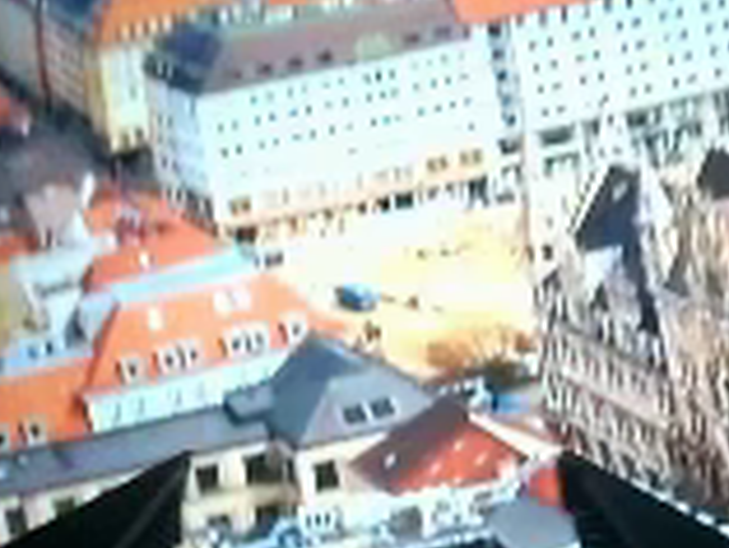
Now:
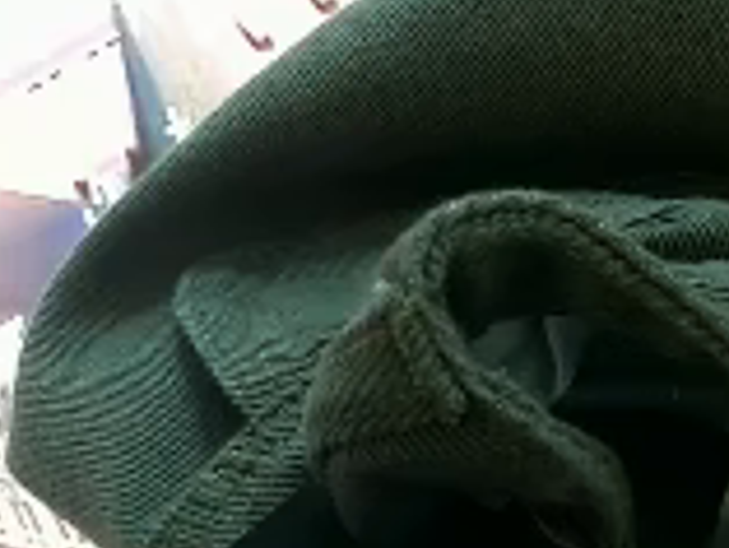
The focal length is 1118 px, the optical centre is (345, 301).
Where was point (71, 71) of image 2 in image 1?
out of view
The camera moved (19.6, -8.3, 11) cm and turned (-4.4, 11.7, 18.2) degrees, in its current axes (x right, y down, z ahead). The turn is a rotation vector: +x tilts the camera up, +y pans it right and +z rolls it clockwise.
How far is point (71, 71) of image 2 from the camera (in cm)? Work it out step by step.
Match in image 1: out of view, so can't triangulate
Estimated depth ≈ 28.4 cm
